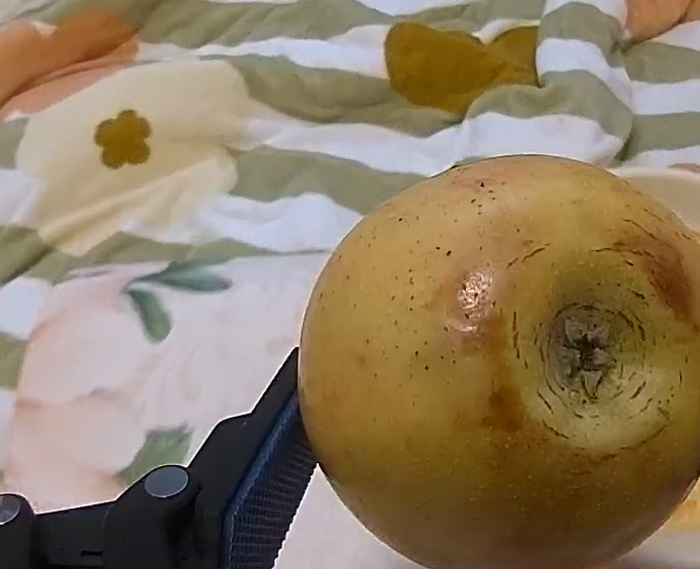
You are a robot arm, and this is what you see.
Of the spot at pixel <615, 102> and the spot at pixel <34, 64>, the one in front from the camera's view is the spot at pixel <615, 102>.
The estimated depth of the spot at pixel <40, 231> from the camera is 60.8cm.
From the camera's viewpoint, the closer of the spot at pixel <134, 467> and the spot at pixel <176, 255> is the spot at pixel <134, 467>.
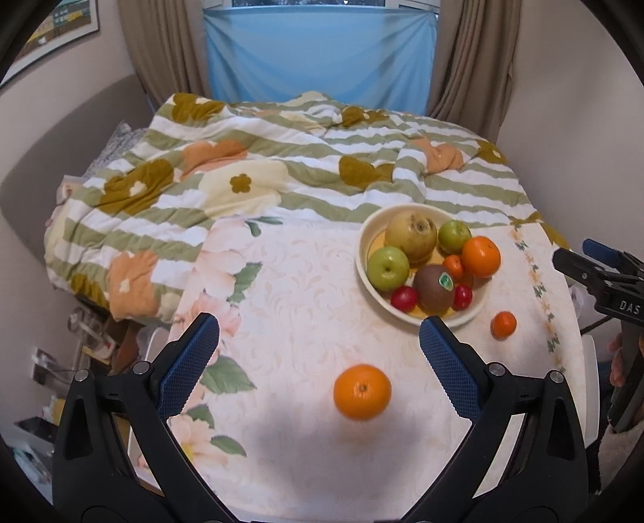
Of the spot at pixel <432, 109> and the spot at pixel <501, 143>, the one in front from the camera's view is the spot at pixel <501, 143>.
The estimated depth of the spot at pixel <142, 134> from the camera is 90.2cm.
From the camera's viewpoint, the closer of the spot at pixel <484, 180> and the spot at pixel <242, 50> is the spot at pixel <484, 180>.
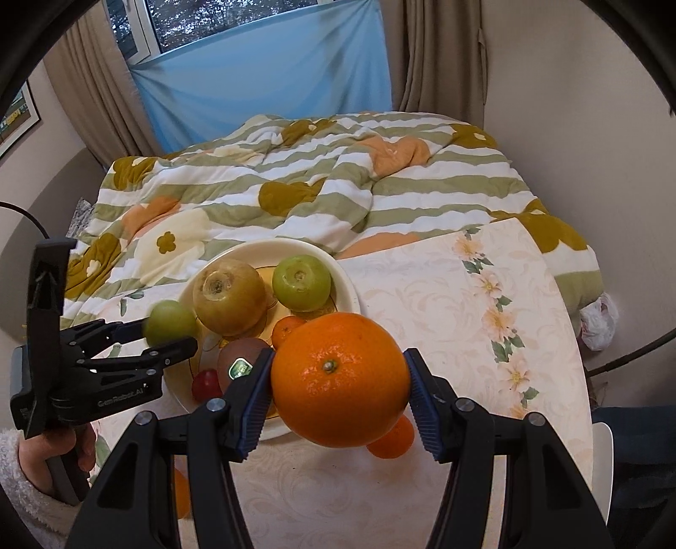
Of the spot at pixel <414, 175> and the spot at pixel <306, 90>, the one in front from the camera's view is the spot at pixel <414, 175>.
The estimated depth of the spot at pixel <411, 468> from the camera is 16.4cm.
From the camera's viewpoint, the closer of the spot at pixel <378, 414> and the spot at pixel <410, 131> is the spot at pixel <378, 414>.
